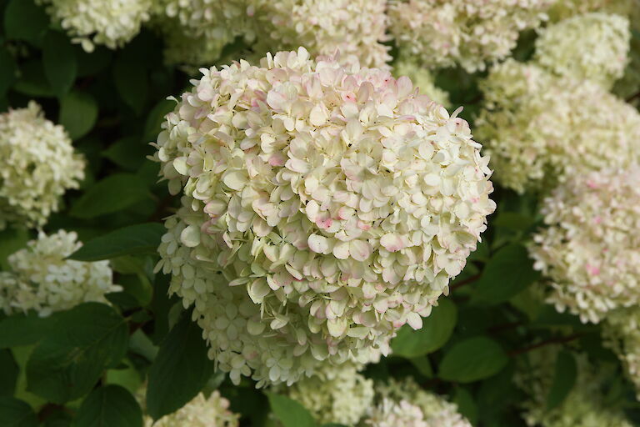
(1) What distance separates the point at 322,321 from the camera, in centimeters? Digits only.
Solution: 53.9
(2) Please tell me the depth of the green leaf at 178,369 as seen from the camera. Give it in centimeters. Digits only.
Solution: 60.6
(3) Looking at this photo, what's the depth of the dense floral dome at 314,211, in centimeters? Digits only.
Solution: 50.9
(4) Pick the nearer of the brown branch at 545,344 and the point at 182,334.
Solution: point at 182,334
(5) How far from the camera would you say the point at 358,6 is, in centimeters? Digits only.
Solution: 70.9
(6) what is distance of the point at 182,113 to the camera
Give it in centimeters. Digits only.
Solution: 55.3
(7) Determine the distance from the brown branch at 545,344 to the green leaf at 178,369. Give it in centimeters. Digits only.
Solution: 39.6
